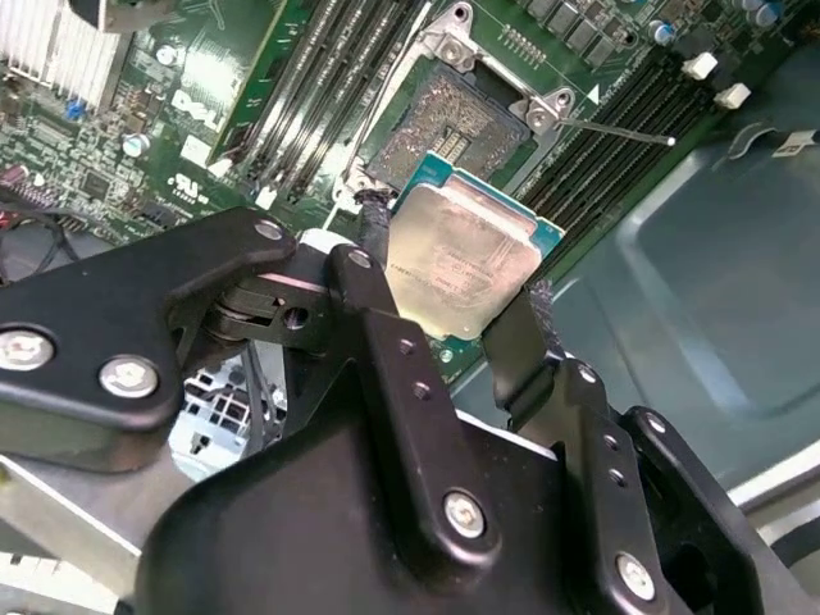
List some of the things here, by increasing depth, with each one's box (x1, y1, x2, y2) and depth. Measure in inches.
- metal CPU socket: [387, 154, 562, 341], 5.5 in
- white plastic connector: [682, 53, 718, 81], 7.6 in
- blue capacitor: [648, 20, 675, 46], 7.7 in
- white plastic connector: [714, 83, 751, 110], 7.8 in
- silver metal heatsink: [0, 0, 122, 109], 8.1 in
- green computer motherboard: [0, 0, 807, 275], 8.7 in
- metal CPU socket: [368, 67, 532, 188], 8.7 in
- blue capacitor: [65, 100, 86, 120], 8.9 in
- white plastic connector: [255, 186, 278, 210], 9.0 in

